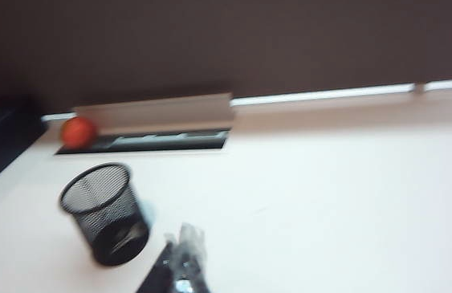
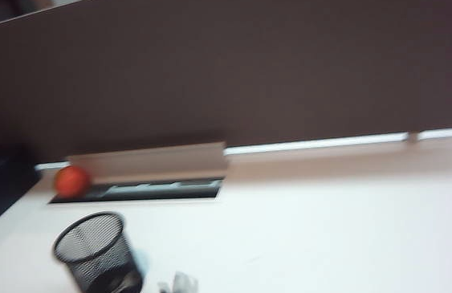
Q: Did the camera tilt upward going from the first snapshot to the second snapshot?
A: yes
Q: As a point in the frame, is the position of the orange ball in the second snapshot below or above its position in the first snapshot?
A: below
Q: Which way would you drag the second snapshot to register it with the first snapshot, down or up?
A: up
